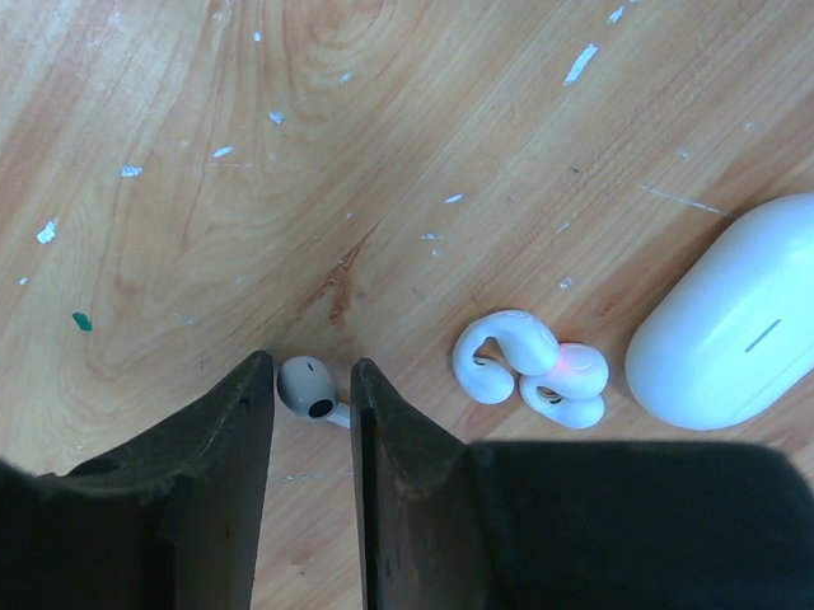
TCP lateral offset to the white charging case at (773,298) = 10.6cm to the right
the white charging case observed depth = 12.3cm
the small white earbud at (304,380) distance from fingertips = 0.5cm
